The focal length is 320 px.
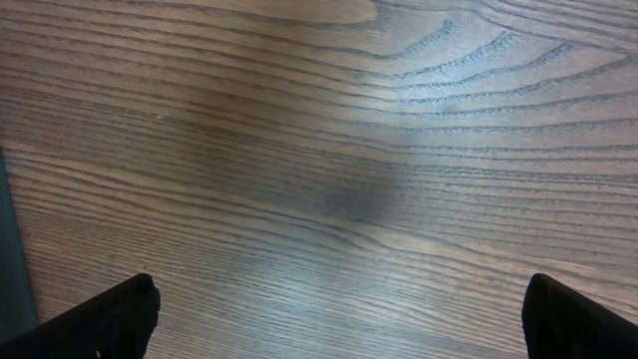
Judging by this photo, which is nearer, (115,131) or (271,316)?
(115,131)

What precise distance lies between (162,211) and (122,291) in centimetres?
13.9

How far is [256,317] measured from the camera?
0.750 feet

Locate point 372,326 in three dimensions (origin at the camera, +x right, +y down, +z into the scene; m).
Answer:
(0.036, 0.101, 0.223)

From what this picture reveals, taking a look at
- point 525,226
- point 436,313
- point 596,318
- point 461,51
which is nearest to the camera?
point 596,318

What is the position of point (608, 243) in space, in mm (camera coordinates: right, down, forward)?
(174, 38, 193)

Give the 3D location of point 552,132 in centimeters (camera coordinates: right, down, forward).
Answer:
(12.9, -2.7, 17.8)

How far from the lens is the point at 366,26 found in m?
0.172

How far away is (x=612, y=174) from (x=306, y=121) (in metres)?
0.177

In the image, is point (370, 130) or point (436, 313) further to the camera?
point (436, 313)

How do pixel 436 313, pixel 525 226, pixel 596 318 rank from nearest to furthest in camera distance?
pixel 596 318
pixel 525 226
pixel 436 313

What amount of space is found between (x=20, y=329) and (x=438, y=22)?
338 millimetres

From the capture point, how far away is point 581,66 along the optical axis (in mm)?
168

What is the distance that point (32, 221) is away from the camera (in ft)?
0.727

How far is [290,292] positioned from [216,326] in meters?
0.064

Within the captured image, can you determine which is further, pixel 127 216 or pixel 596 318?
pixel 127 216

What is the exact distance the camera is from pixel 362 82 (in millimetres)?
179

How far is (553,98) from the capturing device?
0.570 feet

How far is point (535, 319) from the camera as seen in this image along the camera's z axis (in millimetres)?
87

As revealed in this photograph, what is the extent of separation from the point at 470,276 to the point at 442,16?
0.511 feet

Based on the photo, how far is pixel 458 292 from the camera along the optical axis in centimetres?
21.1

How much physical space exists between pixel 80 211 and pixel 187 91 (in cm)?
11.5

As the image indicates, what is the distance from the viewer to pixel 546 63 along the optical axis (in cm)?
16.9
